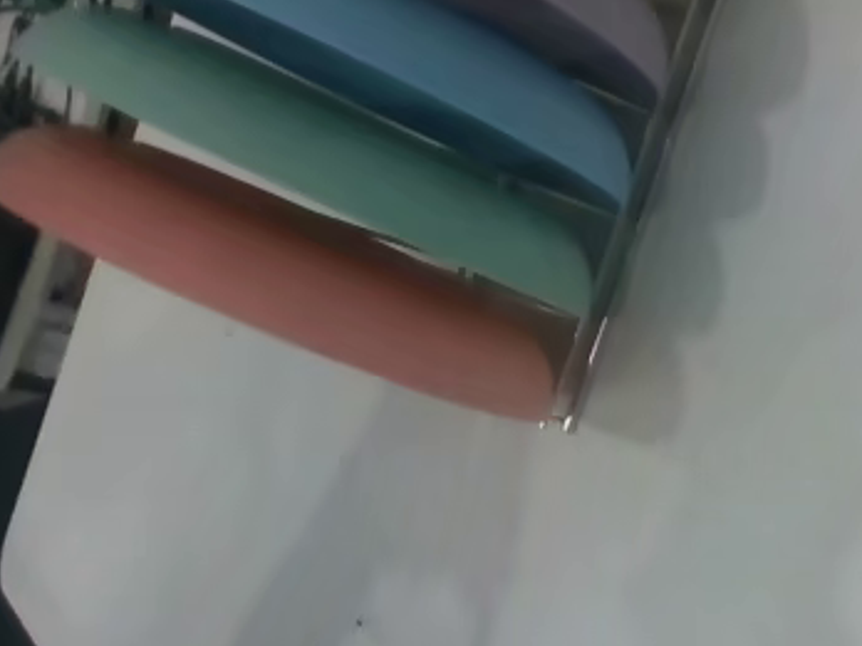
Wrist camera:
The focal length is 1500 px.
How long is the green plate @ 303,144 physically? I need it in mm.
The object referred to as the green plate @ 303,144 is roughly 178 mm long.
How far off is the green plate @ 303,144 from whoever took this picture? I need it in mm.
The distance from the camera to the green plate @ 303,144 is 404 mm.
